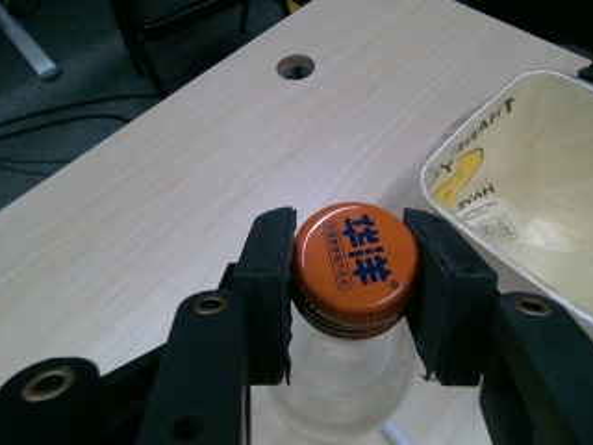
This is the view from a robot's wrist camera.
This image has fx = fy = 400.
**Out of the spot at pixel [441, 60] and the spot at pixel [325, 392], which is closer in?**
the spot at pixel [325, 392]

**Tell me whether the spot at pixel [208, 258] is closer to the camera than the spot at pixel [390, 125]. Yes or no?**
yes

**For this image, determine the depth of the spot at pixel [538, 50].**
49.9 cm

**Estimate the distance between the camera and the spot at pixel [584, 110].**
28.0 cm

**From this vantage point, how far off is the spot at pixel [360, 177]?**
42.3 cm

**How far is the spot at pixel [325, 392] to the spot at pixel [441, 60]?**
50.3 cm

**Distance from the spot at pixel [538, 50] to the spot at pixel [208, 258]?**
48.3 cm

